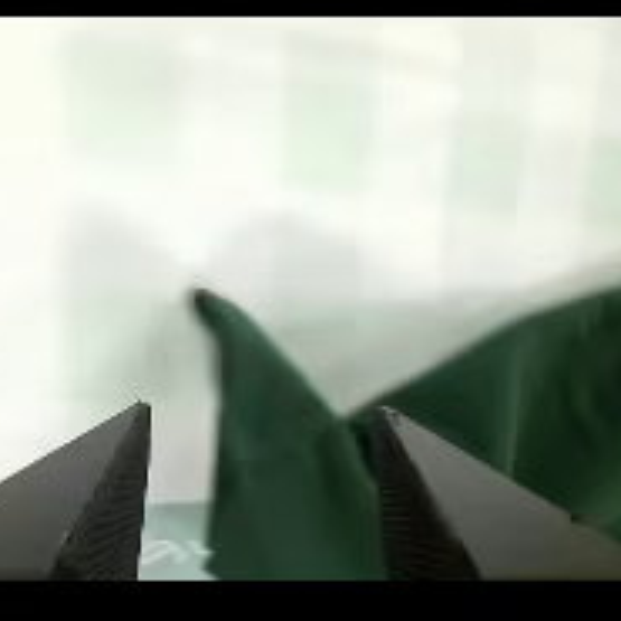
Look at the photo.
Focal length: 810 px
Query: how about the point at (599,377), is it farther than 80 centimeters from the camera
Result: No
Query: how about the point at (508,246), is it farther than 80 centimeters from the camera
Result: No
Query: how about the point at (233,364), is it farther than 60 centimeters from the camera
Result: No
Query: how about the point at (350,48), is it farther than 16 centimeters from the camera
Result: Yes
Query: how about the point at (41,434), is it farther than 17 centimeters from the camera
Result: Yes
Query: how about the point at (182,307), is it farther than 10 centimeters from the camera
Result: Yes
